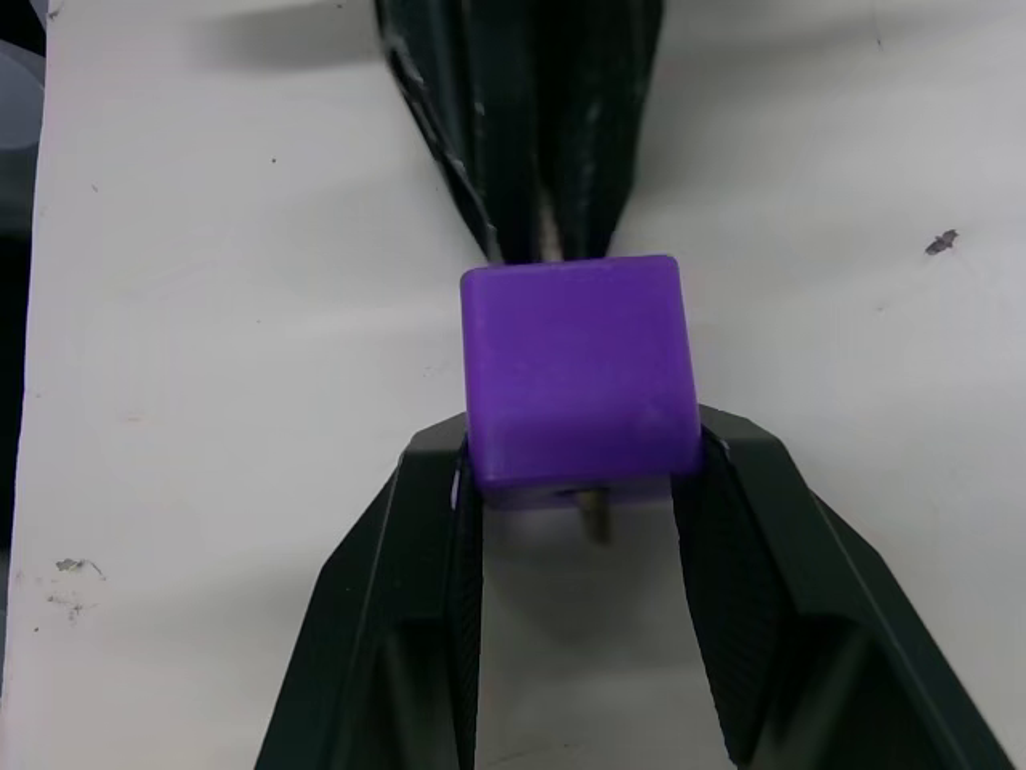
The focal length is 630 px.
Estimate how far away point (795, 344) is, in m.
0.104
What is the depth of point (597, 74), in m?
0.078
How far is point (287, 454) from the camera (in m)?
0.103
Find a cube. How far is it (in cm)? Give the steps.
Pixel: (577, 379)
Edges: (572, 262), (587, 488)
Span in the image = sqrt((587 - 572)^2 + (488 - 262)^2) = 226 px
Physical span ≈ 2.9 cm
Distance = focal length * physical span / span in the image = 630 * 2.9 / 226 = 8.1 cm
